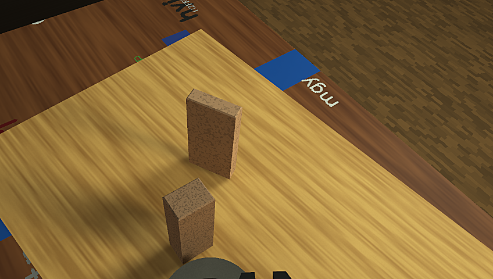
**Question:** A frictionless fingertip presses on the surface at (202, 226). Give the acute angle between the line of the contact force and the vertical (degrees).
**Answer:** approximately 90°

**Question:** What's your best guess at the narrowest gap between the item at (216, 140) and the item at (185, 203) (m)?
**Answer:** approximately 0.043 meters

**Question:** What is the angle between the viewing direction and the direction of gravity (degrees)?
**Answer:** approximately 37°

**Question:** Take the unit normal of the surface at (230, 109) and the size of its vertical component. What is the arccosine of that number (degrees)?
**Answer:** approximately 0°

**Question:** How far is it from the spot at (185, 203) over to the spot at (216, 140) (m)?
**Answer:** approximately 0.065 meters

